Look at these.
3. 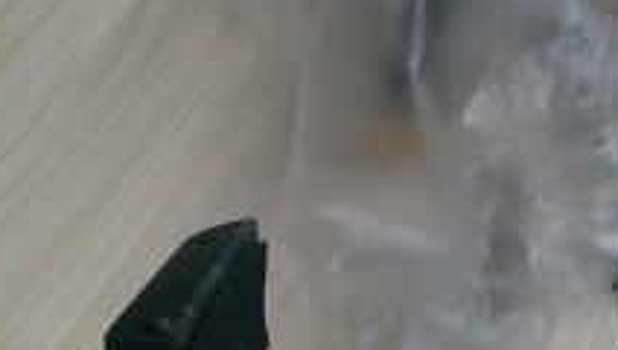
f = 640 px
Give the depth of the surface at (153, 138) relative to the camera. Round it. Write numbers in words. thirty centimetres
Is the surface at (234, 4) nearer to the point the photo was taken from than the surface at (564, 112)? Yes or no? no
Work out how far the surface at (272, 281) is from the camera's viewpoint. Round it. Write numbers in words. twenty-six centimetres
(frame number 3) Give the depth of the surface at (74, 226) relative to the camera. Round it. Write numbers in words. twenty-eight centimetres
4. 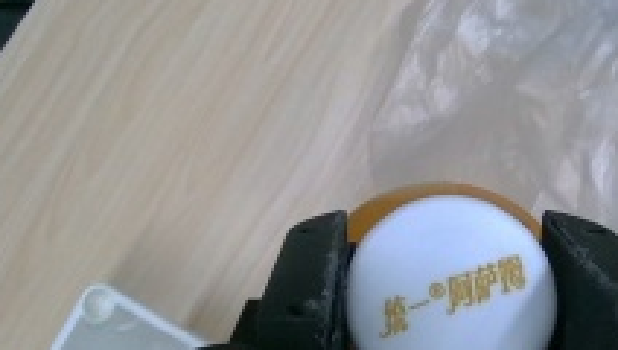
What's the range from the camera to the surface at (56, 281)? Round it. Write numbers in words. forty-two centimetres
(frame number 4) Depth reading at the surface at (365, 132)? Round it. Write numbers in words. forty centimetres
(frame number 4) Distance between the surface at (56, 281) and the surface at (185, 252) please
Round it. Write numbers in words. nine centimetres
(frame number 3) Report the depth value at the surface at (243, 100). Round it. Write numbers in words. thirty centimetres
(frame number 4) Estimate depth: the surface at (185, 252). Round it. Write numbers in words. forty-one centimetres
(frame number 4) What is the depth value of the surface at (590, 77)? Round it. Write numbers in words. twenty-eight centimetres
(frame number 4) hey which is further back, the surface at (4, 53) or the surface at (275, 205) the surface at (4, 53)
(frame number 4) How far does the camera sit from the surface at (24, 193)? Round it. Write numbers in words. forty-five centimetres
